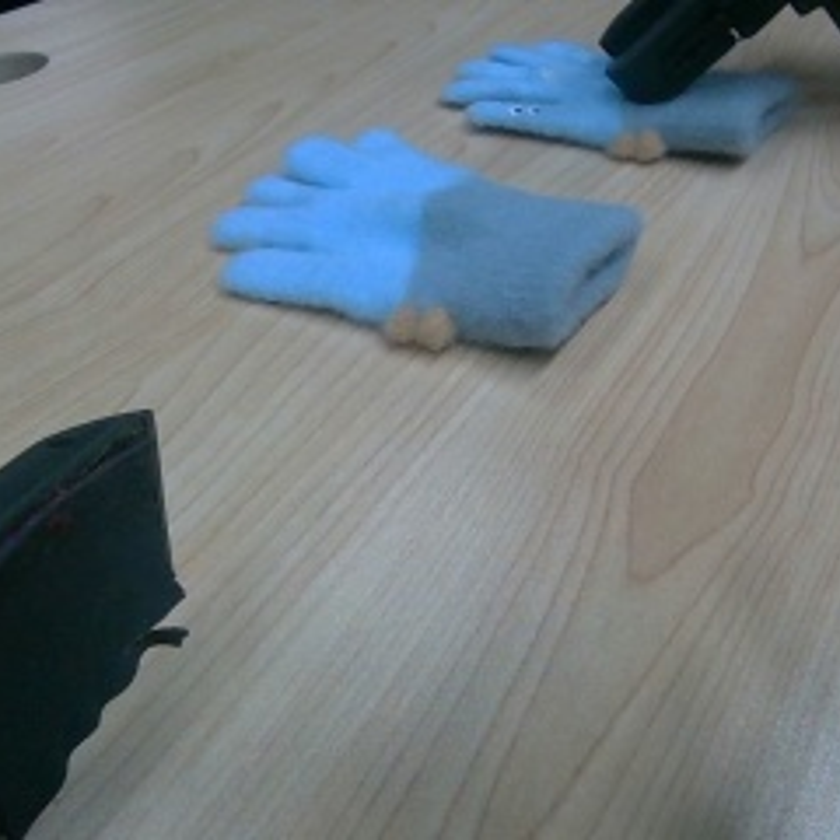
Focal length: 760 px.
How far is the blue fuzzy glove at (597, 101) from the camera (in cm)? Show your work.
Real size: about 12.9 cm
Opposite edges: (455, 79), (774, 129)
Size in the image = sqrt((774 - 455)^2 + (129 - 79)^2) = 323 px
Depth = focal length * real size / size in the image = 760 * 12.9 / 323 = 30.4 cm
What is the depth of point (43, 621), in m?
0.068
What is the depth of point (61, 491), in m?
0.072
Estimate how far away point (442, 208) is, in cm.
21.3
